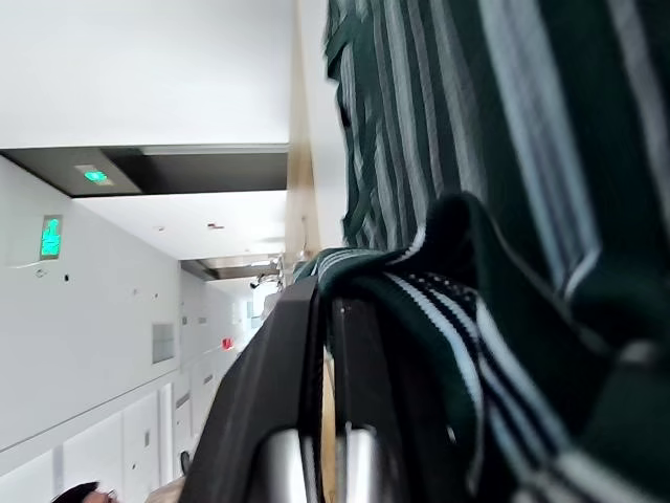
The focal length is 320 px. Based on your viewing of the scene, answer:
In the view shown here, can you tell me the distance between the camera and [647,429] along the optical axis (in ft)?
0.187

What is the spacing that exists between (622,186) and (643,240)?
13mm

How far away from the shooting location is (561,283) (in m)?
0.073

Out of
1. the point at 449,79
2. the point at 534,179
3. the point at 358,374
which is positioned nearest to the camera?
the point at 358,374

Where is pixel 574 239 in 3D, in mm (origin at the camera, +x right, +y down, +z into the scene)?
(59, -7, 79)

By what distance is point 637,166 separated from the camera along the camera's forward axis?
66mm

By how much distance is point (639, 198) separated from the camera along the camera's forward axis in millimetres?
66

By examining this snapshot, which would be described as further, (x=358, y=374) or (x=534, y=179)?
(x=534, y=179)

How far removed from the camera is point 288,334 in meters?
0.067

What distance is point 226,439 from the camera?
0.176 ft

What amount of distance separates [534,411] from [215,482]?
0.211 ft

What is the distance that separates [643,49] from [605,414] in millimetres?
74

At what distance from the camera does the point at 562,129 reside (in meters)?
0.081

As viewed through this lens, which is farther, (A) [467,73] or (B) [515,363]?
(A) [467,73]

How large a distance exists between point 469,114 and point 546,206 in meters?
0.048

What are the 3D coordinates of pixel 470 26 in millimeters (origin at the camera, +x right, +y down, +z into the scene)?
(47, -84, 110)

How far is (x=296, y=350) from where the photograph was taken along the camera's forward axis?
0.064 meters

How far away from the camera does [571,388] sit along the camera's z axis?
6.7 centimetres

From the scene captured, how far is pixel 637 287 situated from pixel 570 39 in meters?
0.061

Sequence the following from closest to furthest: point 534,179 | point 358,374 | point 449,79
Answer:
1. point 358,374
2. point 534,179
3. point 449,79

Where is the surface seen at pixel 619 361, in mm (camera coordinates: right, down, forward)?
(56, 18, 63)

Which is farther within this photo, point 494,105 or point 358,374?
point 494,105

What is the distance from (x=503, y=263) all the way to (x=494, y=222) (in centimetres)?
1.7
